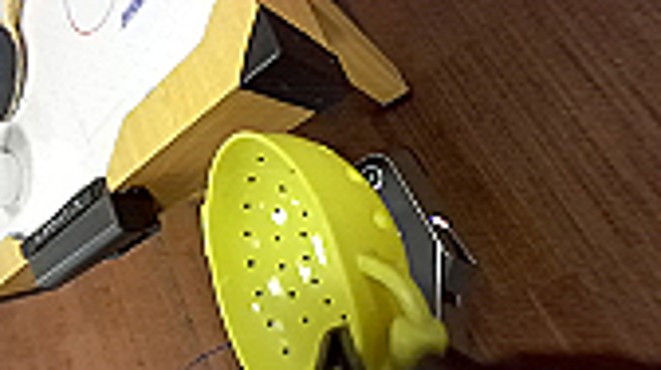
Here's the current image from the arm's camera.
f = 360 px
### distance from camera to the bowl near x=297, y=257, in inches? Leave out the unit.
8.5

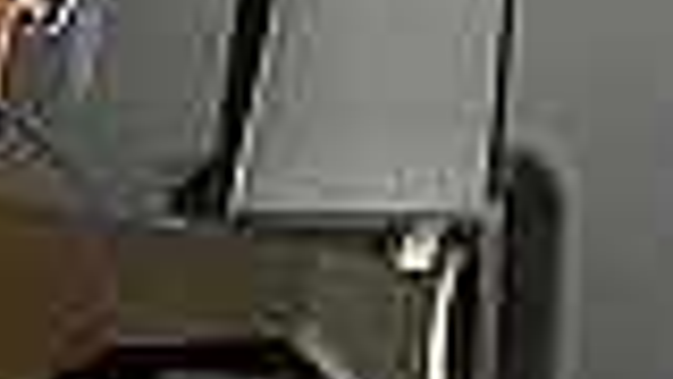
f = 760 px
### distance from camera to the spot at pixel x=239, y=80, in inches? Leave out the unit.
21.0

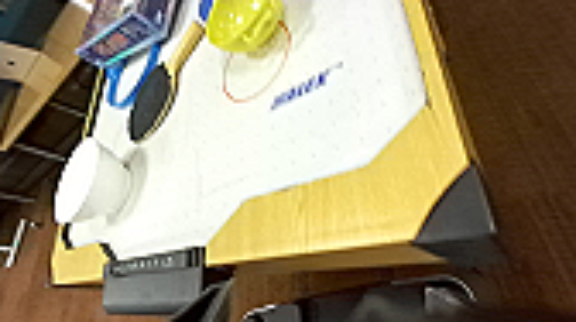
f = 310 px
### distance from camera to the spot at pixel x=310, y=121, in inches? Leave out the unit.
12.8

